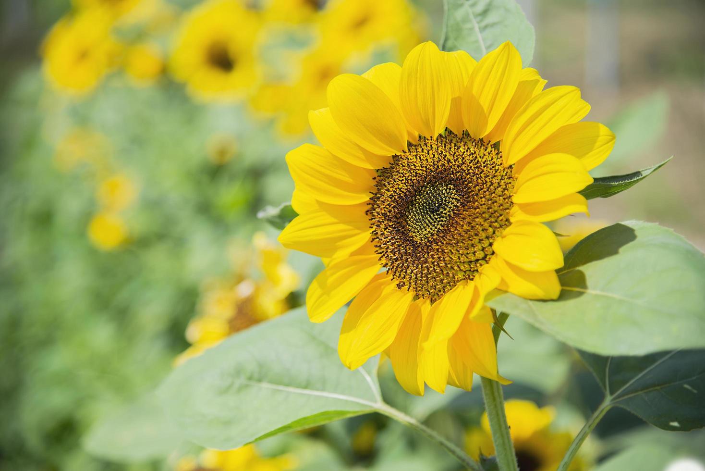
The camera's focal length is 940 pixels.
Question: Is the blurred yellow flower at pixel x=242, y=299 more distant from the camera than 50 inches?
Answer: No.

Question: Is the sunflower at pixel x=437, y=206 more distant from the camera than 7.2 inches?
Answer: Yes.

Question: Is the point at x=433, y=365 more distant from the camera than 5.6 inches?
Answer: Yes.

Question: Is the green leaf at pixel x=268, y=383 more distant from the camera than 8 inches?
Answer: Yes.

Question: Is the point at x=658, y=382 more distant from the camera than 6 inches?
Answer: Yes.

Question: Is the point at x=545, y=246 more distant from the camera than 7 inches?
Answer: Yes.

